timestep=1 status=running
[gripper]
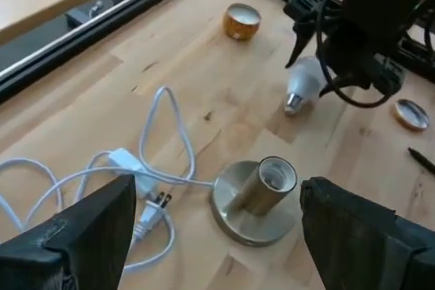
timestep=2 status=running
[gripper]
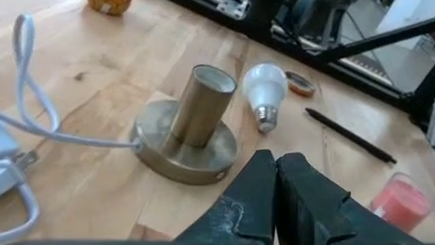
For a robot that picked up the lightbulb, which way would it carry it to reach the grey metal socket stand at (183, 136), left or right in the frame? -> Left.
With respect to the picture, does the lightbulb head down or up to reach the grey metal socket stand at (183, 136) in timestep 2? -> Down.
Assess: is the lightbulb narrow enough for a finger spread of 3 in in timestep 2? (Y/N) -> Y.
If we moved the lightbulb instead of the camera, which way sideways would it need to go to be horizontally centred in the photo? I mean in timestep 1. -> Left.
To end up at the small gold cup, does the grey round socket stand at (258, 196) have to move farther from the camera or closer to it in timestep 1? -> Farther.
